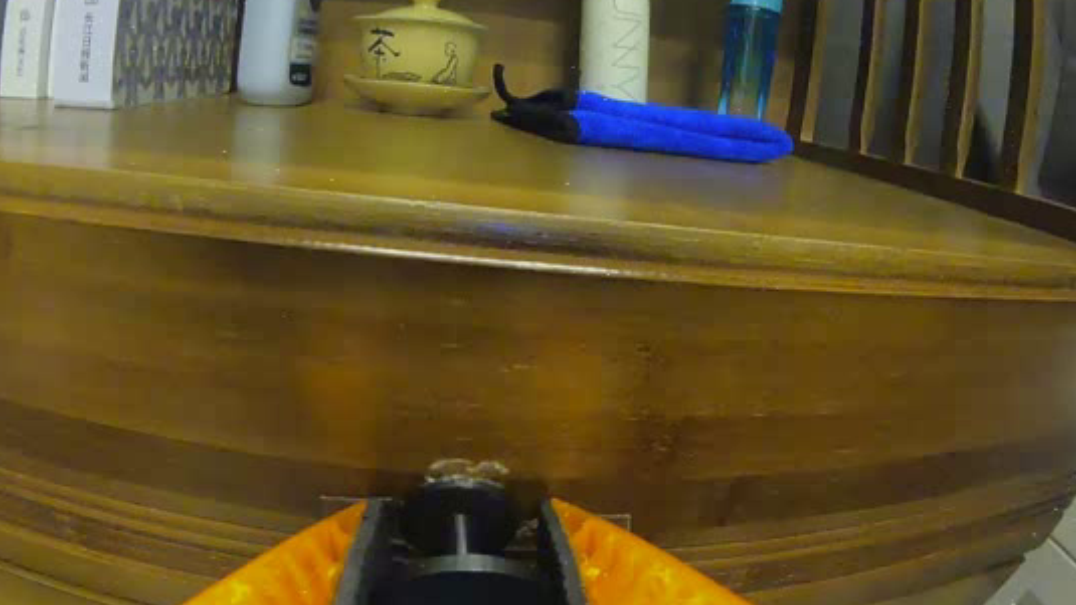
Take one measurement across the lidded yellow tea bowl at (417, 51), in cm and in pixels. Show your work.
Actual size ~ 6.8 cm
Opposite edges: (355, 49), (478, 52)
Apparent size = sqrt((478 - 355)**2 + (52 - 49)**2) = 123 px
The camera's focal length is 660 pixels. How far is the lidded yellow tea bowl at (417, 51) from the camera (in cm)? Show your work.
Distance from the camera = focal length * actual size / apparent size = 660 * 6.8 / 123 = 36.5 cm
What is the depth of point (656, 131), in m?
0.30
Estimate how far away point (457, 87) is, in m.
0.35
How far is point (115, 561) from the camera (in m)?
0.14
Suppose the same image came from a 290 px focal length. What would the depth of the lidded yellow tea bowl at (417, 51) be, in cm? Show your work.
Distance from the camera = focal length * actual size / apparent size = 290 * 6.8 / 123 = 16.0 cm
